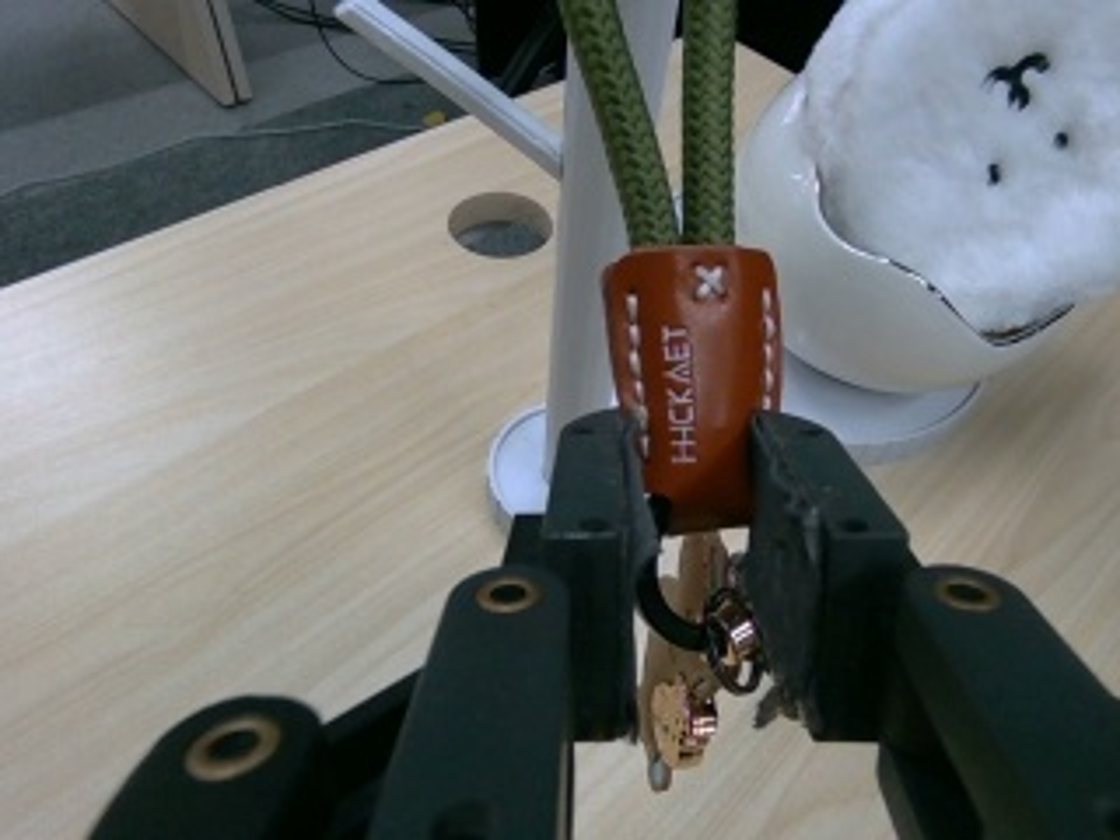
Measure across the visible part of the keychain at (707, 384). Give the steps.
True size ≈ 2.2 cm
Edge pixels: (619, 394), (783, 377)
Size in the image = √((783 − 619)² + (394 − 377)²) = 165 px
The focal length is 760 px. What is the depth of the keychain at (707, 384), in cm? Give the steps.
Depth = focal length × true size ÷ size in the image = 760 × 2.2 ÷ 165 = 10.1 cm
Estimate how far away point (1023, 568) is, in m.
0.280
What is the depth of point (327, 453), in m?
0.266
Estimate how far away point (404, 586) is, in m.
0.240
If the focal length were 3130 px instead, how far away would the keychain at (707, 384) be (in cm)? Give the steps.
Depth = focal length × true size ÷ size in the image = 3130 × 2.2 ÷ 165 = 41.7 cm
